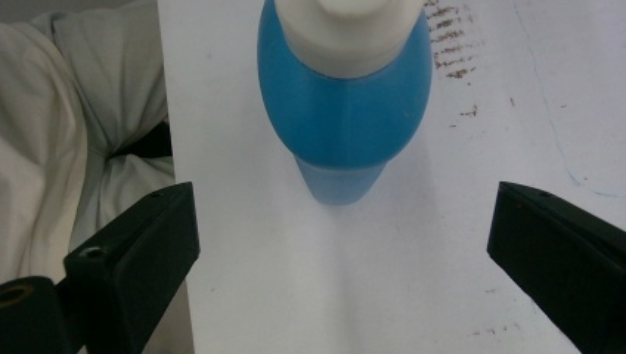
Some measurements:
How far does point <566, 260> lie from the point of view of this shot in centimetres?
7.0 centimetres
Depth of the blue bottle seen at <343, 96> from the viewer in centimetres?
8.3 centimetres
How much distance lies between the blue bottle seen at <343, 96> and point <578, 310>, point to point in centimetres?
7.1 centimetres
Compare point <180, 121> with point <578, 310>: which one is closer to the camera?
Point <578, 310>
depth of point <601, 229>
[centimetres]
6.8 centimetres
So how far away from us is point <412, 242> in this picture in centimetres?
24.3 centimetres
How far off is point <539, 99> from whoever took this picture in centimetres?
25.3 centimetres
